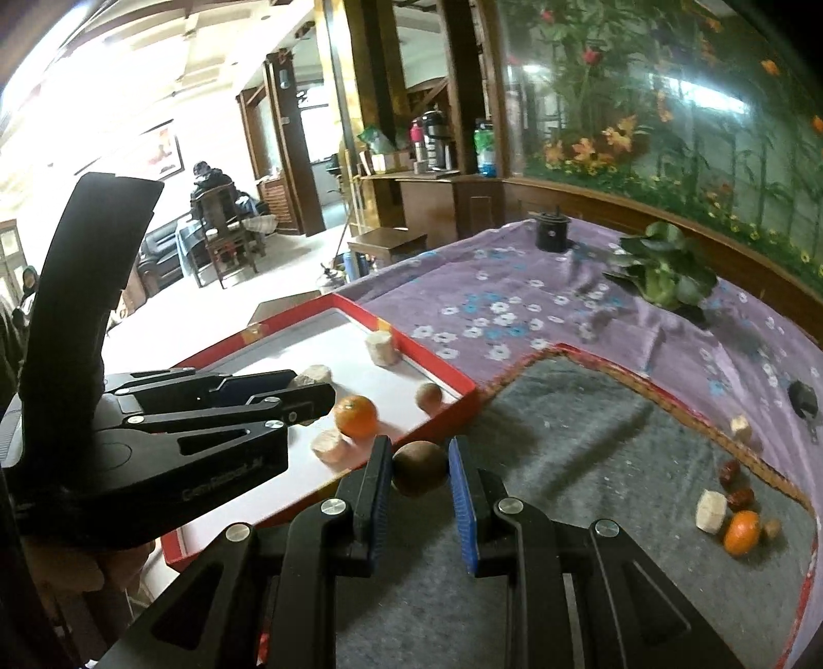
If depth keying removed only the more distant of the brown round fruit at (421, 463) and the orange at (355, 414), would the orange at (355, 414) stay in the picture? no
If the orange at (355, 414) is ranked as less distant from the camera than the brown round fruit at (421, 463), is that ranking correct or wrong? wrong
